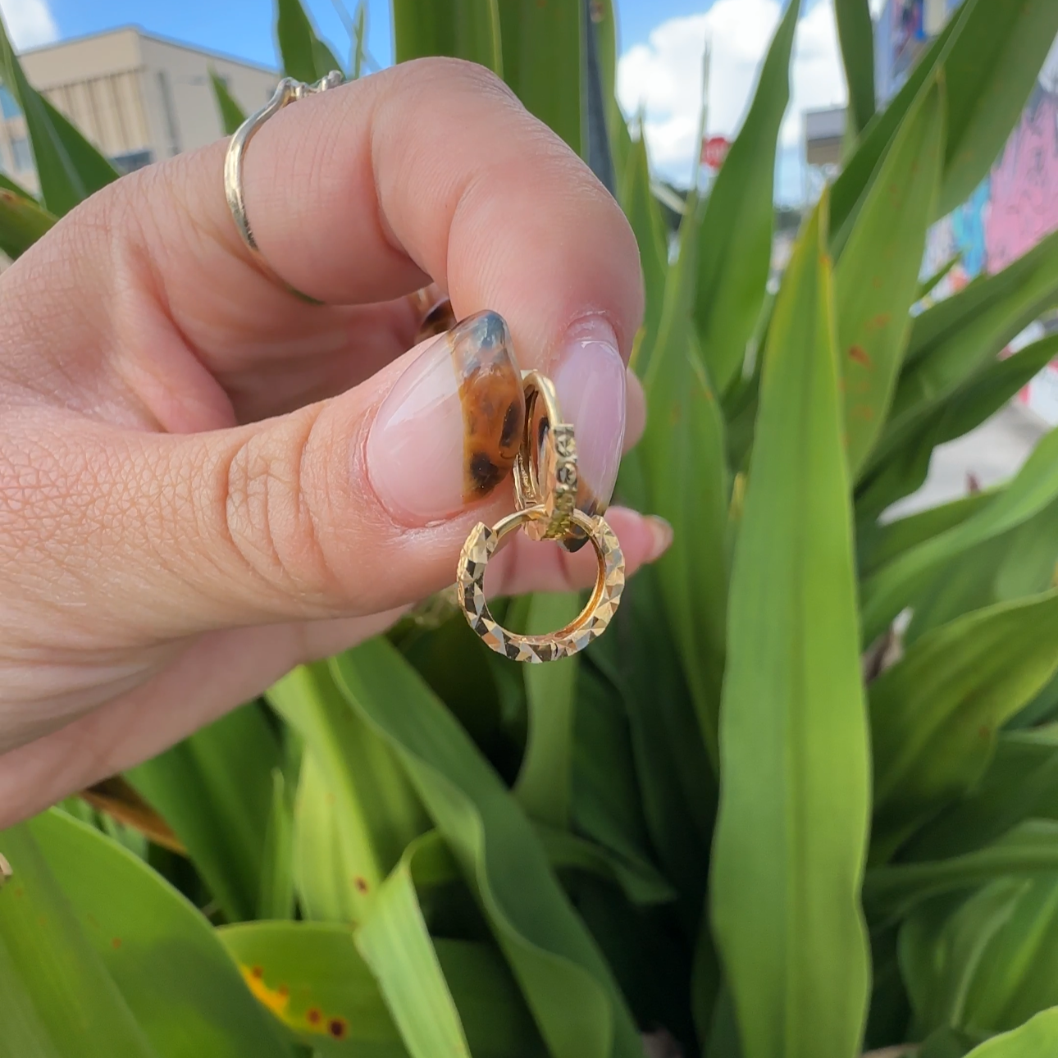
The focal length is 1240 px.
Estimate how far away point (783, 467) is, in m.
0.10
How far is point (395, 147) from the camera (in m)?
0.10
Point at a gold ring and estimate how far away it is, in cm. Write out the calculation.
Location: (239, 152)
Opposite edges: (258, 266), (284, 79)
Size in pixels = √((284 − 258)² + (266 − 79)²) = 189 px
Physical size ≈ 1.6 cm
Distance from the camera = focal length × physical size / size in pixels = 1240 × 1.6 / 189 = 10.5 cm
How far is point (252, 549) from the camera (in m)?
0.08
